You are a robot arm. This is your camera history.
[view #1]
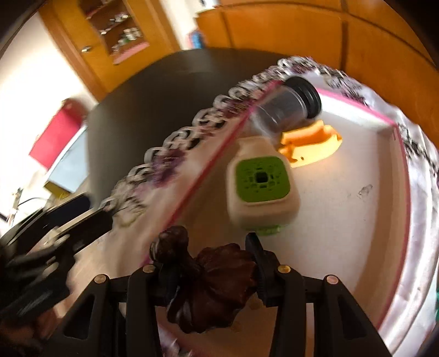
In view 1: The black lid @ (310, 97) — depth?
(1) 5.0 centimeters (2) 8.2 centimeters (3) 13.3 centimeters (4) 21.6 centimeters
3
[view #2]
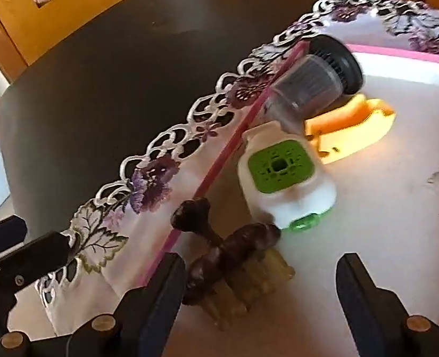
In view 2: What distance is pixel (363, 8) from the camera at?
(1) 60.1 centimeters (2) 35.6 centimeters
2
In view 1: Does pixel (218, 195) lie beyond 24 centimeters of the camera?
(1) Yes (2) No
2
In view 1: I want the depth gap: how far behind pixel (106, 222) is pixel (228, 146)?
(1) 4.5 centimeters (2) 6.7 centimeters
1
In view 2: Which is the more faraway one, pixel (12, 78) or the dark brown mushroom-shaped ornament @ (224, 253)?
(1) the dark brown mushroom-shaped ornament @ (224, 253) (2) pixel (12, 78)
2
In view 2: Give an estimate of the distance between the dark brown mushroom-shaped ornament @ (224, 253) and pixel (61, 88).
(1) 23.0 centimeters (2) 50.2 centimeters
2
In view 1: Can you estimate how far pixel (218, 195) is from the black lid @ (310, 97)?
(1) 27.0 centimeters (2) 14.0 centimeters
2
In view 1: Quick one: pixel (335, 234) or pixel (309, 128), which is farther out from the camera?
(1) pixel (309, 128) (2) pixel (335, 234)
1
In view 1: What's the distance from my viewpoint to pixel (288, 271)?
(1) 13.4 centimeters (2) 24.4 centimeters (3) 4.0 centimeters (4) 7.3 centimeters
4
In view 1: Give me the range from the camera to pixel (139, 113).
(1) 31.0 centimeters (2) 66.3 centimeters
1
